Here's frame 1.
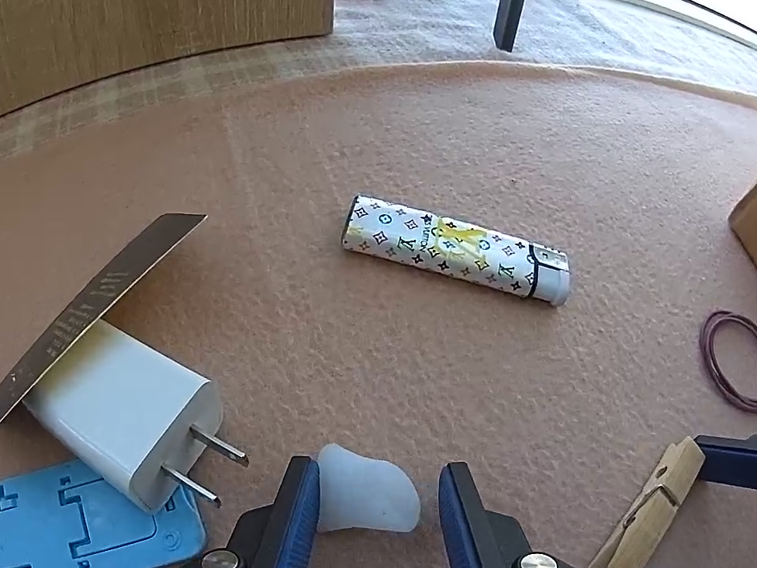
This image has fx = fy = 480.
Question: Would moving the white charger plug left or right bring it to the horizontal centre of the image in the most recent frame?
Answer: Right

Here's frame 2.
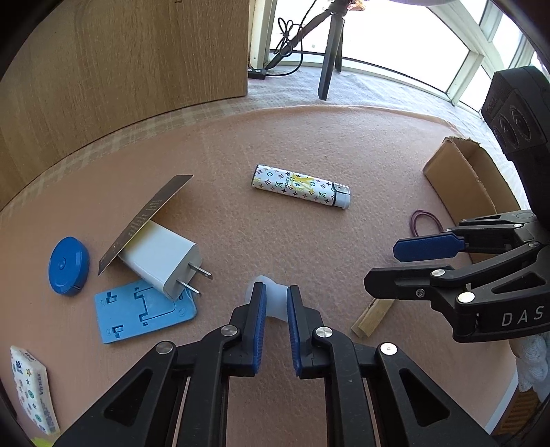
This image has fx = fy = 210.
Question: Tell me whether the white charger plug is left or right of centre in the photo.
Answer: Left

